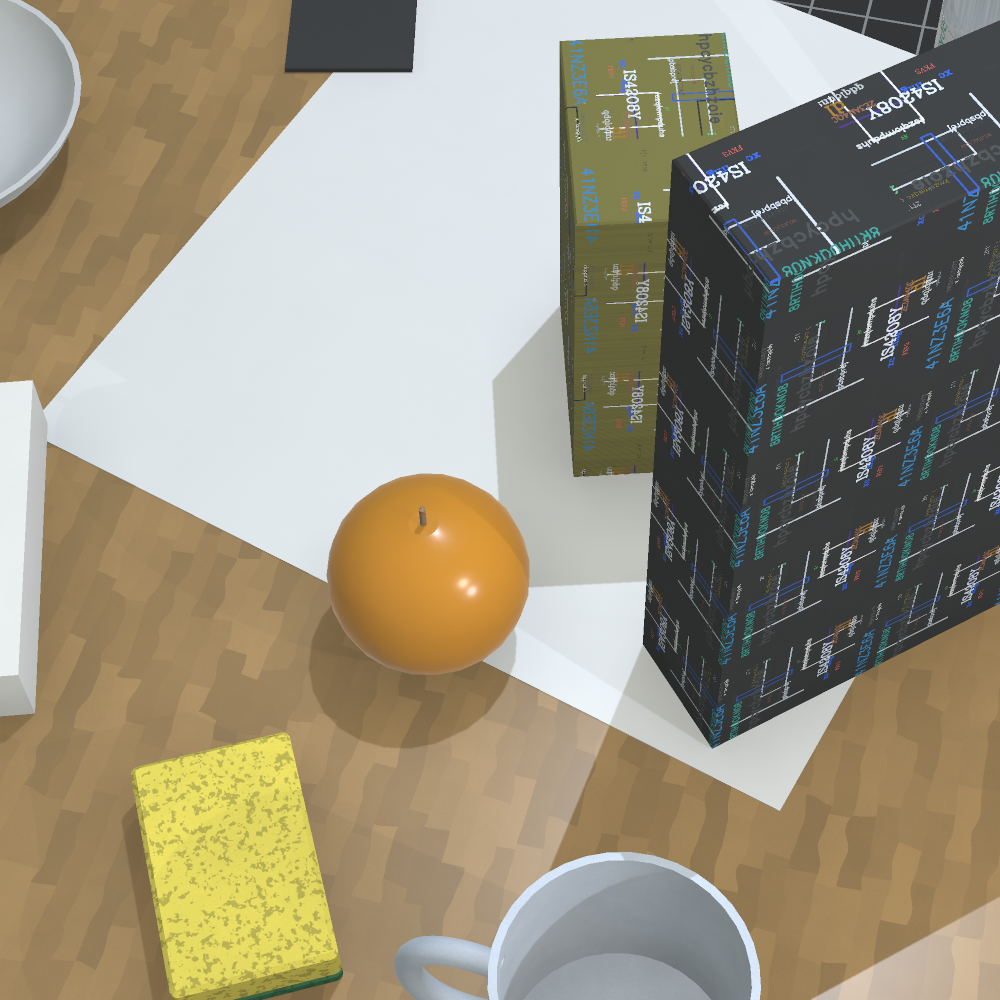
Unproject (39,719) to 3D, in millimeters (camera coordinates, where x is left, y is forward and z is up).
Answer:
(186, 870, -89)

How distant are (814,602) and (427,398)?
23.2 cm

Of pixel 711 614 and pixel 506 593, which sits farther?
pixel 506 593

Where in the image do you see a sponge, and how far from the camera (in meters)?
(235, 873), 0.805 meters

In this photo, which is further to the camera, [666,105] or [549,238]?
[549,238]

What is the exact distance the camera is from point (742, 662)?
2.640 ft

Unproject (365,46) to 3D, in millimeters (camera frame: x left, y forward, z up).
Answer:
(67, 1071, 225)

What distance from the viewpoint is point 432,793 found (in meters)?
0.848

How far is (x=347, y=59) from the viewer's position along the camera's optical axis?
1066mm

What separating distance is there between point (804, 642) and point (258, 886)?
0.225 m

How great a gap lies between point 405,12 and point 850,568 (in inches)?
17.18

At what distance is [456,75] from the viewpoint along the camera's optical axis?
1.062m

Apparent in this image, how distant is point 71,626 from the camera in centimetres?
89.4

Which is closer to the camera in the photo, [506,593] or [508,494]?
[506,593]

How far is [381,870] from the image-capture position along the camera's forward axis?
0.830 meters

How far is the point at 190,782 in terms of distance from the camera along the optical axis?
82.6 centimetres

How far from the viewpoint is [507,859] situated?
832 millimetres

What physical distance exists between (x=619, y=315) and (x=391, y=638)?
153mm
